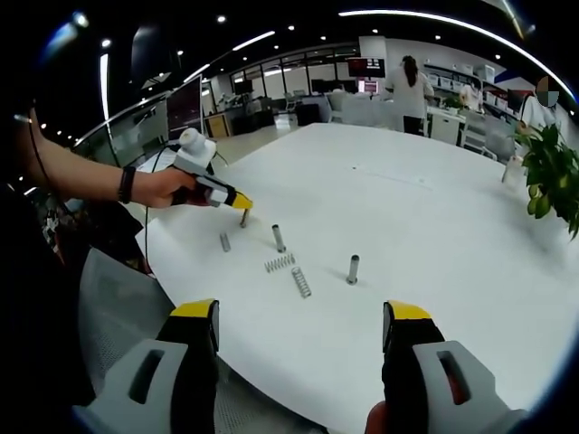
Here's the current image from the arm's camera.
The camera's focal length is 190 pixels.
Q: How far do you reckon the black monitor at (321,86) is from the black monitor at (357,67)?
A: 206.9cm
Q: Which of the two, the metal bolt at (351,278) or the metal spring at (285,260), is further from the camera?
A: the metal spring
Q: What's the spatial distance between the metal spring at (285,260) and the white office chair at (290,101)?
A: 567.0cm
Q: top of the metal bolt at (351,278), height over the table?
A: 5.9cm
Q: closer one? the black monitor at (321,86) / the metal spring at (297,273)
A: the metal spring
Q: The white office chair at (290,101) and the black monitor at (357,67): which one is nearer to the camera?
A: the black monitor
